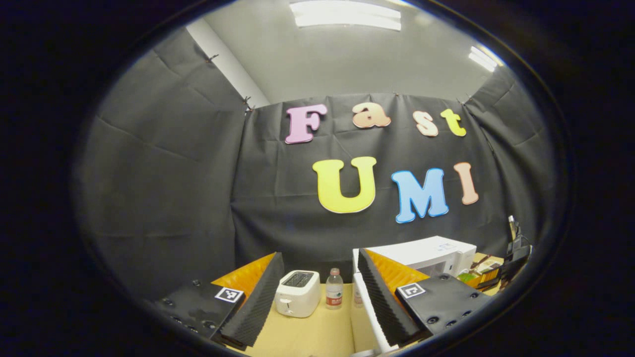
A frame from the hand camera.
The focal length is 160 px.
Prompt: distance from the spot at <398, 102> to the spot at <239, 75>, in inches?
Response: Approximately 77.5 in

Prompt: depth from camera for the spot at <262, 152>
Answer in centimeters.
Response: Approximately 95.4 cm

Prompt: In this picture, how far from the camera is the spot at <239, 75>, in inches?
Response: Approximately 57.9 in

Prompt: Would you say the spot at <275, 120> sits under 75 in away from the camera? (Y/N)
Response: Y

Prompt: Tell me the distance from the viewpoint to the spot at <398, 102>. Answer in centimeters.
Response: Approximately 96.8 cm

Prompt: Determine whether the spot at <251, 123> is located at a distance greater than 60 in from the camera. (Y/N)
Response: N

